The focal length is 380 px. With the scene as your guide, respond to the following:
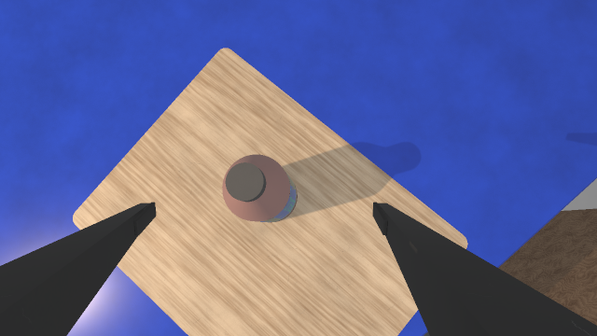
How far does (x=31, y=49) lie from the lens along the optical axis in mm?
495

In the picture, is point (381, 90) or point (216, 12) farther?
point (216, 12)

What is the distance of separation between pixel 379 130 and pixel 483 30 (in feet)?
0.573

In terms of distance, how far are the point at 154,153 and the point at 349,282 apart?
27.5 centimetres

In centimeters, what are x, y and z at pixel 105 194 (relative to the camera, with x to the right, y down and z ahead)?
(-23.1, 3.2, 45.7)

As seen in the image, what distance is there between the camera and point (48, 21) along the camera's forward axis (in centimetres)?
49.9

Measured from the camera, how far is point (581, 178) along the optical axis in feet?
1.380

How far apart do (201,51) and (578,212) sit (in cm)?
114.7

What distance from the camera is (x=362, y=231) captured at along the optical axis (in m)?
0.429

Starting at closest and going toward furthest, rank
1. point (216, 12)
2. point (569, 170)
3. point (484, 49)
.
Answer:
point (569, 170) < point (484, 49) < point (216, 12)

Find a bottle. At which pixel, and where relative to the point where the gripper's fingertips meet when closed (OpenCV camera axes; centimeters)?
[256,185], offset (-1.9, -0.3, 14.1)

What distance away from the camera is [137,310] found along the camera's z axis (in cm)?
43.4

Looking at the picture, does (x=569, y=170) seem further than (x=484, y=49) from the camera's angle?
No

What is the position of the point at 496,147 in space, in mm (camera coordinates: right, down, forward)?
(225, -24, 433)

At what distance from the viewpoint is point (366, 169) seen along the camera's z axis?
43.9cm

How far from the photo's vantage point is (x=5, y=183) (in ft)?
1.540

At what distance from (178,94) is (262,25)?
13.5 centimetres

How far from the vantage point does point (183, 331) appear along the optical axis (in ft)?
1.401
